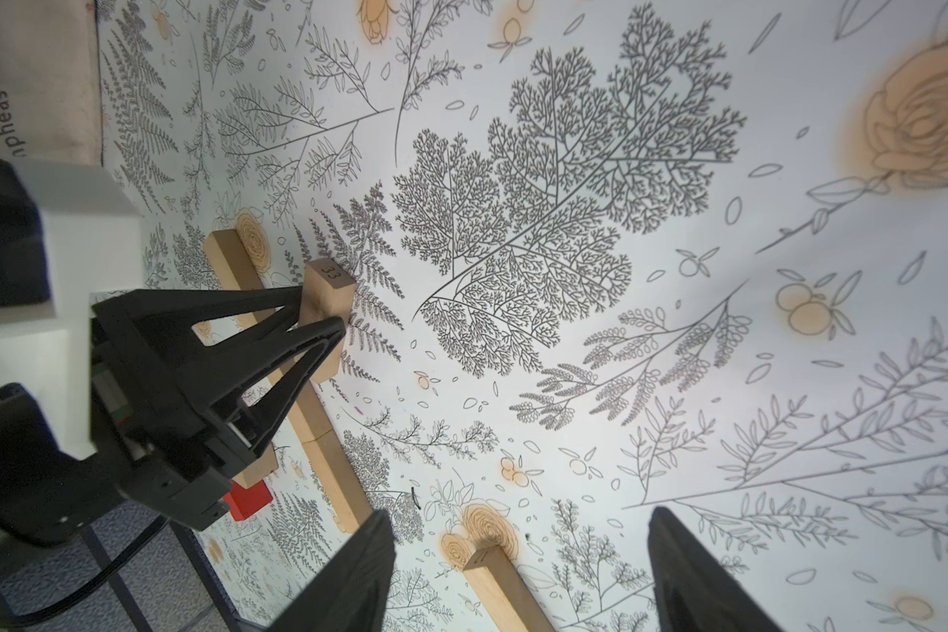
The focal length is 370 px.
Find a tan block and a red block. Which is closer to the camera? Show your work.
Tan block: pixel (490, 572), depth ≈ 20.9 cm
Red block: pixel (251, 499), depth ≈ 37.2 cm
Compare the depths: 20.9 < 37.2
Closer to the camera: tan block
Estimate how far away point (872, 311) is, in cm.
10.4
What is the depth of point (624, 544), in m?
0.173
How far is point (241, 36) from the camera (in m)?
0.200
